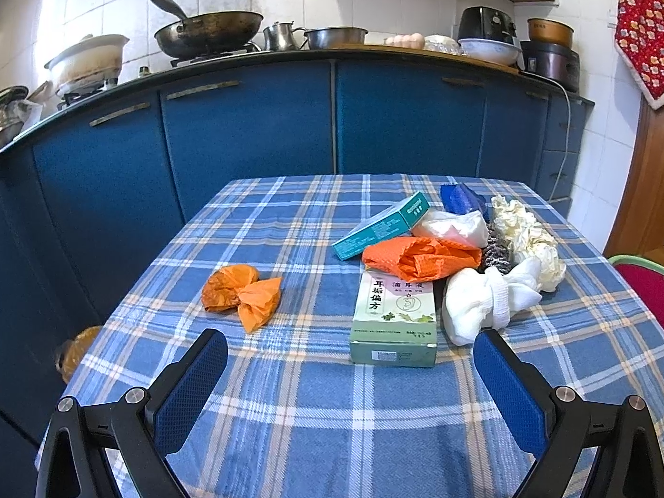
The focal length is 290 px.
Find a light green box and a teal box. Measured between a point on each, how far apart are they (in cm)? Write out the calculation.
Light green box: at (394, 321), depth: about 18.8 cm
Teal box: at (381, 226), depth: about 24.9 cm
Difference across the image: about 6.7 cm
Depth difference = 24.9 - 18.8 = 6.1 cm
Straight-line distance = sqrt(difference across the image^2 + depth difference^2) = sqrt(6.7^2 + 6.1^2) = 9.1 cm
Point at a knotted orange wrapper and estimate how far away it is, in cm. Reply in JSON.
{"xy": [241, 295], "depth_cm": 23.0}
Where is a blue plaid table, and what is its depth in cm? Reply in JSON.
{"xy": [312, 421], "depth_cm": 15.3}
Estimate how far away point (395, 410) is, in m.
0.157
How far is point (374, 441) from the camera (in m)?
0.141
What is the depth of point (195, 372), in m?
0.078
